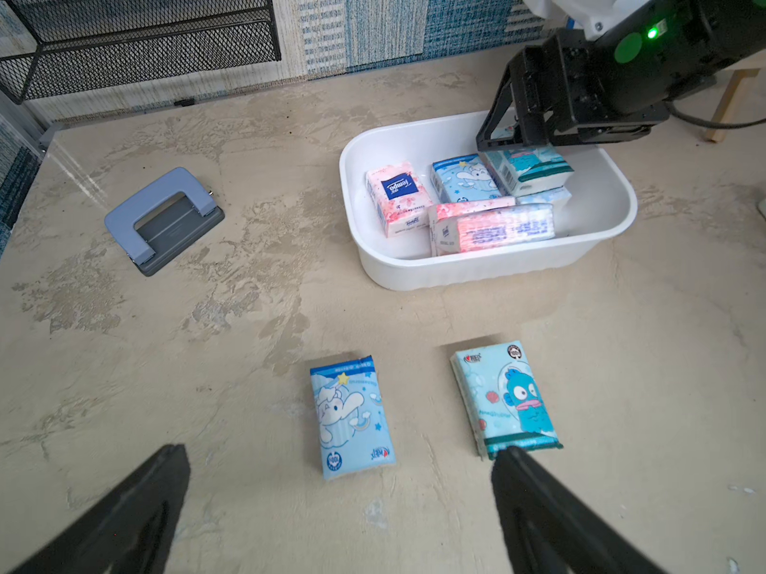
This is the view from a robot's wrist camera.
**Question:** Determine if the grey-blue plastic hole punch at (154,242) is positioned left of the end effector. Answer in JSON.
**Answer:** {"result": true}

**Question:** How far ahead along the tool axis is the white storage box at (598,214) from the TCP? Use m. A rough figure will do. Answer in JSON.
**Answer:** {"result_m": 0.22}

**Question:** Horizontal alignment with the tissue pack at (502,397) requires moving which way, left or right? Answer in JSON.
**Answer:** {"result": "right"}

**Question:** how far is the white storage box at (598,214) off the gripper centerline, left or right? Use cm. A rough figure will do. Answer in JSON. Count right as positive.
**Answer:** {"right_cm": 23}

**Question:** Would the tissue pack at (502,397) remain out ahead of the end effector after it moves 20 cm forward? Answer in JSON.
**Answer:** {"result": false}

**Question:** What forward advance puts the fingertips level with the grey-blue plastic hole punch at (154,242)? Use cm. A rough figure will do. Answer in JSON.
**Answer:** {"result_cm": 26}

